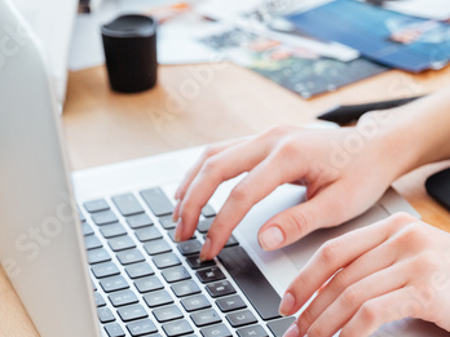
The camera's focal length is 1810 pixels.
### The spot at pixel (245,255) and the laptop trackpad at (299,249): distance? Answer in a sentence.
The distance is about 4 cm.

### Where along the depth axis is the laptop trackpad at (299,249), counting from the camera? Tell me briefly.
114 cm.

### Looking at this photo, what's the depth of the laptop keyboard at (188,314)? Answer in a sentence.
Its depth is about 107 cm.

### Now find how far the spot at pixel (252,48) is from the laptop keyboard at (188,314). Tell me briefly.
Close to 36 cm.

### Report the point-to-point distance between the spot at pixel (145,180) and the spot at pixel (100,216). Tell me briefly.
About 6 cm.

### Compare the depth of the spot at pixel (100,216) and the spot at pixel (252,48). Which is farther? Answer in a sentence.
The spot at pixel (252,48), it's more distant.

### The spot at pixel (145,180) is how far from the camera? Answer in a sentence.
The camera is 120 cm from the spot at pixel (145,180).

